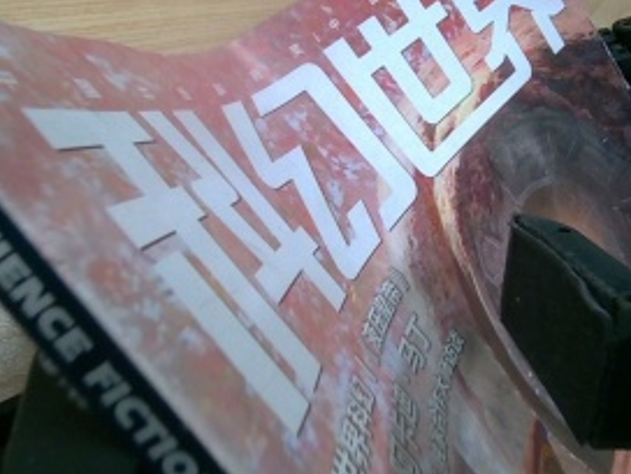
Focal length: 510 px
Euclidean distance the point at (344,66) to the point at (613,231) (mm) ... 94
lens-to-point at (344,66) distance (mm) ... 114
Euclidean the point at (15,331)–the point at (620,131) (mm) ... 169
